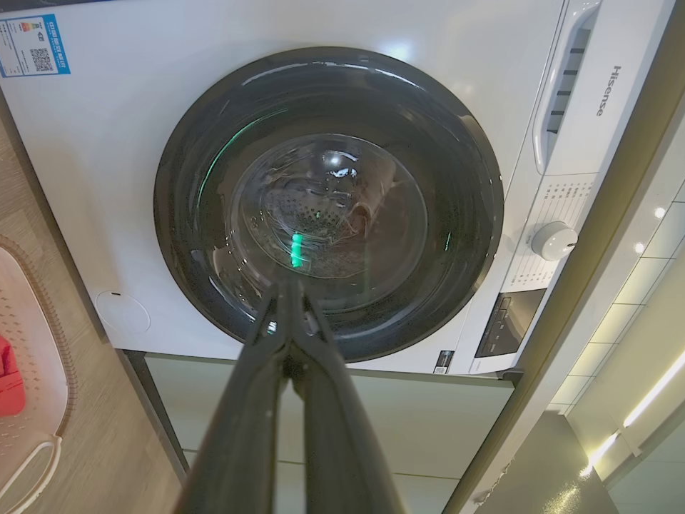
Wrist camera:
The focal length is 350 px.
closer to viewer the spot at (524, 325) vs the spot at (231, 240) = spot at (231, 240)
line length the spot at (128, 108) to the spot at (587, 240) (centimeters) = 66
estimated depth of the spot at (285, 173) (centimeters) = 48
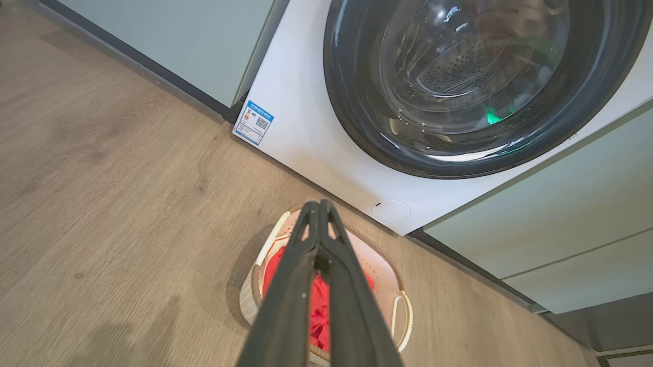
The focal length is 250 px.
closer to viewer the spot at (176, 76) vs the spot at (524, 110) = spot at (524, 110)
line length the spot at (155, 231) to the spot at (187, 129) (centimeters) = 28
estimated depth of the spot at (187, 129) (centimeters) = 62
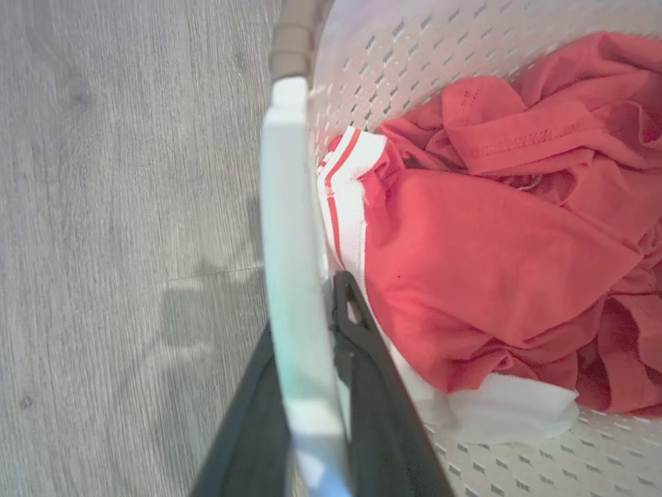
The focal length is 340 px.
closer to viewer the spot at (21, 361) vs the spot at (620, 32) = spot at (620, 32)
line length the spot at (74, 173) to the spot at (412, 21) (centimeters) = 29
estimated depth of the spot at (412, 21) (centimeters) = 13
